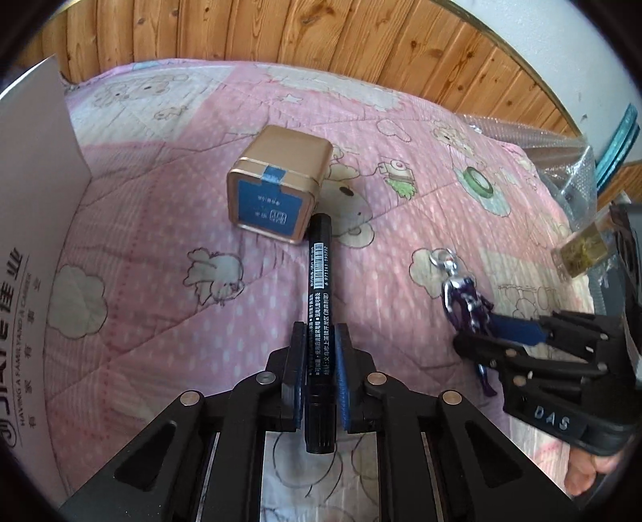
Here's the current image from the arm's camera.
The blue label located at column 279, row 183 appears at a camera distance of 11.5 centimeters.
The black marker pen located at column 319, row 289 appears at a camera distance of 13.0 centimeters.
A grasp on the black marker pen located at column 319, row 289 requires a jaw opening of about 1.3 centimeters.
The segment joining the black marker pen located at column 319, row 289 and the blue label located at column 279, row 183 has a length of 5.8 centimeters.
